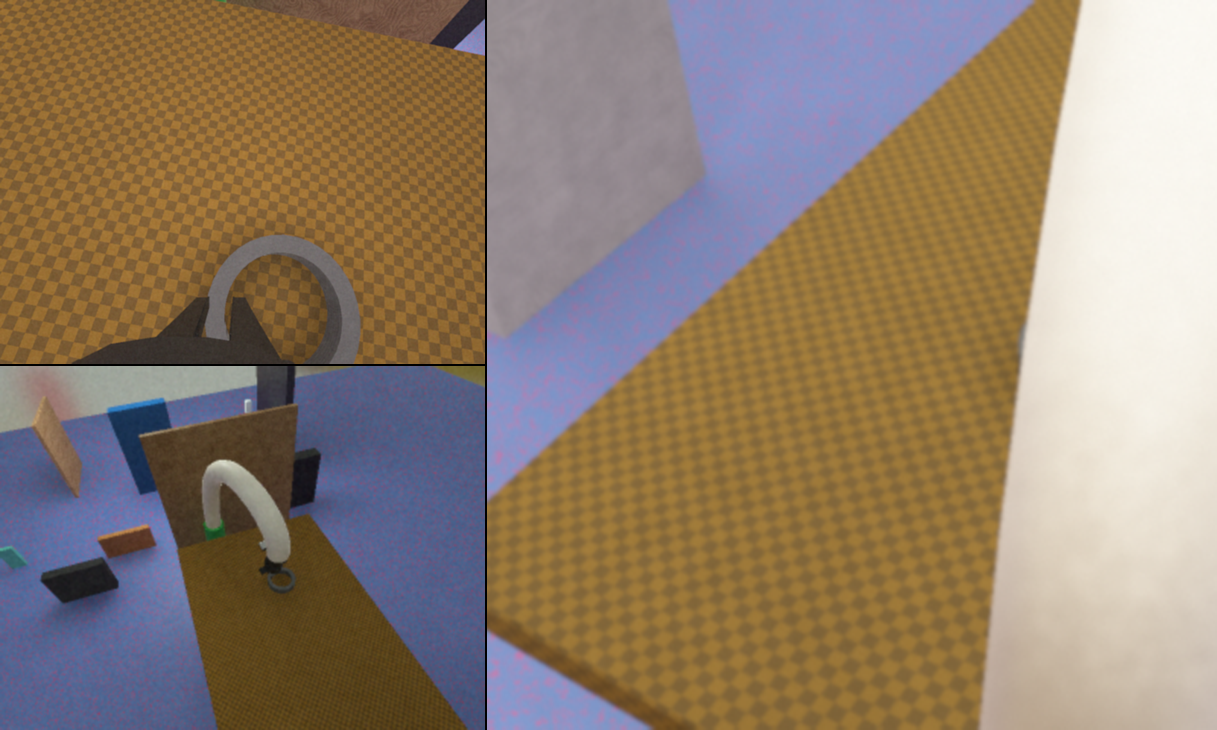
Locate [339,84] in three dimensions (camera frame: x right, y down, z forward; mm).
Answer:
(100, -100, 255)

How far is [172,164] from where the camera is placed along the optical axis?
212 mm

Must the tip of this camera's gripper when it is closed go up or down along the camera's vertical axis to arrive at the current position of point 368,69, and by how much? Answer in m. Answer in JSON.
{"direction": "up", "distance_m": 0.175}

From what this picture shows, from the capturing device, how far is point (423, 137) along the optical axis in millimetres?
240

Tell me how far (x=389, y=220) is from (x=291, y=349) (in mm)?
129

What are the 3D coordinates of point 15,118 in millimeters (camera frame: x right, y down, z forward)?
(-198, -55, 215)

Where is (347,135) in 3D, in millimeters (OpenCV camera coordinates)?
(100, -44, 234)

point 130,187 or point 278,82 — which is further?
point 278,82

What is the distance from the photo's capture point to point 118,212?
19.5 cm

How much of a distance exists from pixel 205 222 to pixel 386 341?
0.158 metres

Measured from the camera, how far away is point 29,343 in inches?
6.39

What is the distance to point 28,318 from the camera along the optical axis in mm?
167

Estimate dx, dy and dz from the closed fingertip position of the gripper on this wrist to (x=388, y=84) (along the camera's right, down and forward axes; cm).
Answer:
(16.3, -15.7, 14.8)

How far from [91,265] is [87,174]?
0.074m

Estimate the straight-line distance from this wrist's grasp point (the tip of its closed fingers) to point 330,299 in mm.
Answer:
100

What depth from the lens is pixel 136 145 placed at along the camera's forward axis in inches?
8.47

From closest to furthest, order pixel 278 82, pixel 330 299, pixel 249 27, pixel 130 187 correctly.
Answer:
pixel 330 299
pixel 130 187
pixel 278 82
pixel 249 27

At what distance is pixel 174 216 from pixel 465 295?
9.32 inches

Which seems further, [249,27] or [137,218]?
[249,27]

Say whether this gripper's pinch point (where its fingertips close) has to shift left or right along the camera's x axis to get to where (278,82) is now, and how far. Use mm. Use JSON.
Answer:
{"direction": "right", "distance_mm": 46}

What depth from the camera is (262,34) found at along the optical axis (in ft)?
0.887

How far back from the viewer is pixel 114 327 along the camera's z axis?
0.169 metres

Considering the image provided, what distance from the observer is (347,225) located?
0.673 feet

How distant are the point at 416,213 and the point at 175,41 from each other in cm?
28.4

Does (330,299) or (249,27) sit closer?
(330,299)

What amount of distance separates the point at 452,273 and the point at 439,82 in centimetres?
19.8

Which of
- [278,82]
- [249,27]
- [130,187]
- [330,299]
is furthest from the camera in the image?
[249,27]
